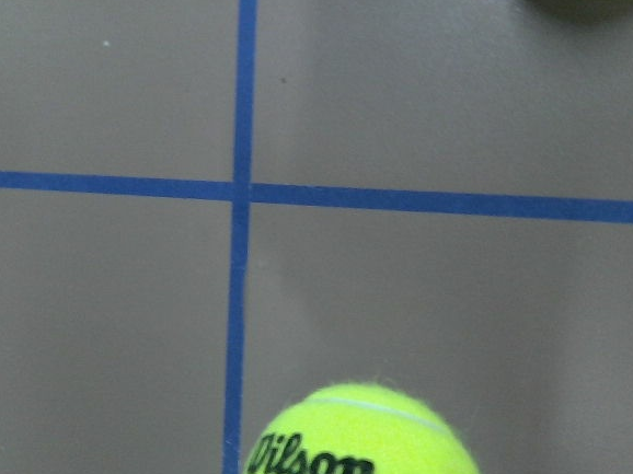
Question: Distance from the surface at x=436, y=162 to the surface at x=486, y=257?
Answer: Roughly 5.3 centimetres.

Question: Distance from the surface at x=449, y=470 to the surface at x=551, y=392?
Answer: Roughly 15.3 centimetres.

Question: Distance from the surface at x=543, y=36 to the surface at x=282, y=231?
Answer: Roughly 15.8 centimetres.

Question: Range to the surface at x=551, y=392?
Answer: Roughly 24.5 centimetres.

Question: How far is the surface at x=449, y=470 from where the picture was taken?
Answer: Roughly 11.8 centimetres.

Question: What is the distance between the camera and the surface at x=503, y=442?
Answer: Roughly 25.2 centimetres.

